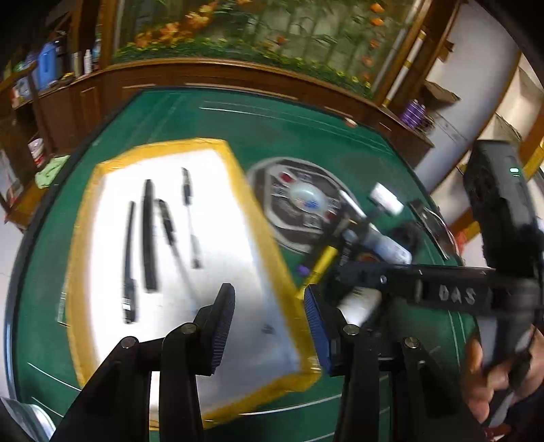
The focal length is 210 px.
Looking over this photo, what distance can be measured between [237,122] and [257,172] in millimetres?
164

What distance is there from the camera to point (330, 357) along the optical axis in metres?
0.063

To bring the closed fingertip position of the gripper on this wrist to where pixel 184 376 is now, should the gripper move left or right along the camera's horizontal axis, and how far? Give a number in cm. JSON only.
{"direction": "left", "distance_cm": 2.6}

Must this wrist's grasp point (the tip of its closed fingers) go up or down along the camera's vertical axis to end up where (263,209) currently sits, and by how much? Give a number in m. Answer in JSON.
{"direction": "up", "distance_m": 0.066}

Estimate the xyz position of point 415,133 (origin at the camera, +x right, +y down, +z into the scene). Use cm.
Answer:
(107.6, -73.6, 111.2)

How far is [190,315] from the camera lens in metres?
0.169

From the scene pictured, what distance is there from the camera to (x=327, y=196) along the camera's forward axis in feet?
1.039

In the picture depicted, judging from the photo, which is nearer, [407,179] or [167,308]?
[167,308]

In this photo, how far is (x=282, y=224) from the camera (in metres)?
0.260

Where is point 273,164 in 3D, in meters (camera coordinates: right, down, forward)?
(0.008, -0.114, 0.327)

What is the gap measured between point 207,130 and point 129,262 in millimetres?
278

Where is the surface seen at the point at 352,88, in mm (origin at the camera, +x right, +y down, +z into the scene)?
(547, -961, 1043)

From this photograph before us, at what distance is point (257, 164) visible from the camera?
316mm

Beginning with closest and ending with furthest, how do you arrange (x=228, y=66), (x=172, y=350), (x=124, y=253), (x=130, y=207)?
(x=172, y=350), (x=124, y=253), (x=130, y=207), (x=228, y=66)

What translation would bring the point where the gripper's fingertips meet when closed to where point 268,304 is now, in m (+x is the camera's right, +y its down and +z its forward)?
(0.000, 0.033, 0.066)

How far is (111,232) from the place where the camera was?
0.184 meters

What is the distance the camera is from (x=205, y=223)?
22.6 cm

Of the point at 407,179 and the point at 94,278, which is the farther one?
the point at 407,179

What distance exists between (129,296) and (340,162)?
0.423m

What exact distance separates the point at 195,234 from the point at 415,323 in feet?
1.046

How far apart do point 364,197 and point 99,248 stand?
410 mm

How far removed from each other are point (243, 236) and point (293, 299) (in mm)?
102

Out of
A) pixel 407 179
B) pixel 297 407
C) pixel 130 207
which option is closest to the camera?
pixel 297 407

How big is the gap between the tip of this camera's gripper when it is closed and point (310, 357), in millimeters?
68

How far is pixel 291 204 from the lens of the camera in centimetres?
28.4

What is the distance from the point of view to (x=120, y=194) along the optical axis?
212 mm

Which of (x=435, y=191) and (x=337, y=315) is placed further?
(x=435, y=191)
